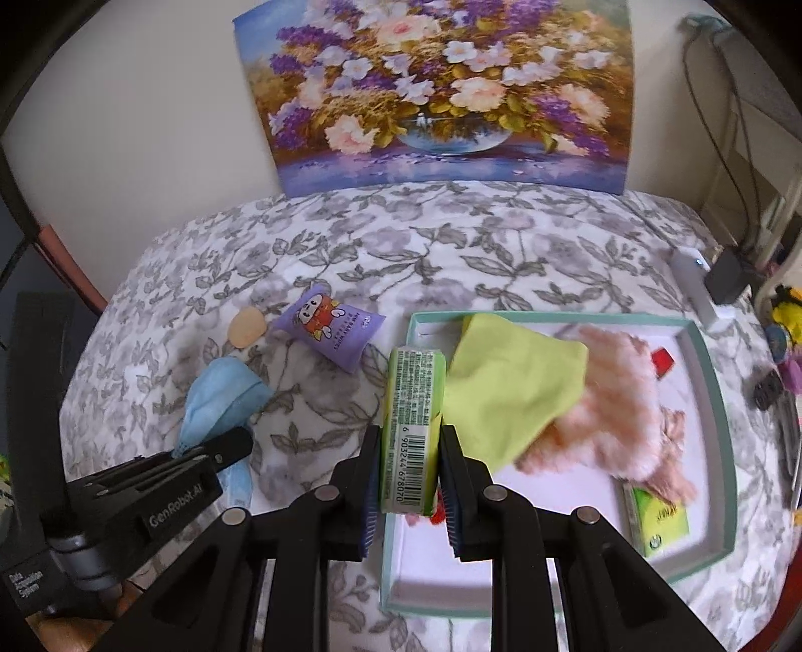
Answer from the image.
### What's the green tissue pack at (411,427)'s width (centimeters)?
1.7 cm

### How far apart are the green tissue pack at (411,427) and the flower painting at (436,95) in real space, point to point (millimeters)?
449 mm

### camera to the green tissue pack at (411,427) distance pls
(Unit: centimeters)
10.9 cm

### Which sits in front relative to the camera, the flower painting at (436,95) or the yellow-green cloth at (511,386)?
the yellow-green cloth

